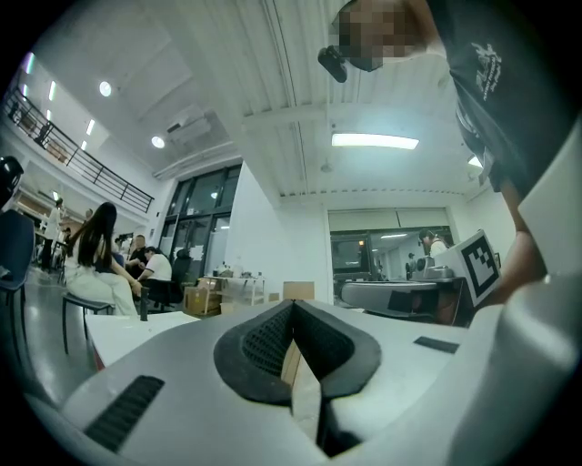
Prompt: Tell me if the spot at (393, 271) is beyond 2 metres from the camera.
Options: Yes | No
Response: Yes

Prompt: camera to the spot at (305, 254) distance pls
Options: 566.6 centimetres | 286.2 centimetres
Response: 286.2 centimetres

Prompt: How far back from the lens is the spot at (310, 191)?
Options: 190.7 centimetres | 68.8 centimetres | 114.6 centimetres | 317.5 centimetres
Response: 317.5 centimetres

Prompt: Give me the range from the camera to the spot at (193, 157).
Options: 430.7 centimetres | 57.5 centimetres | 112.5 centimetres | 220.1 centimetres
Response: 430.7 centimetres

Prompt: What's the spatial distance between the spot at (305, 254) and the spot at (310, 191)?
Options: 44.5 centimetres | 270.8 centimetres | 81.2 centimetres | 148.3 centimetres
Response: 148.3 centimetres

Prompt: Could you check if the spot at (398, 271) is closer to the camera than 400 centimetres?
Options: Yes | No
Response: Yes

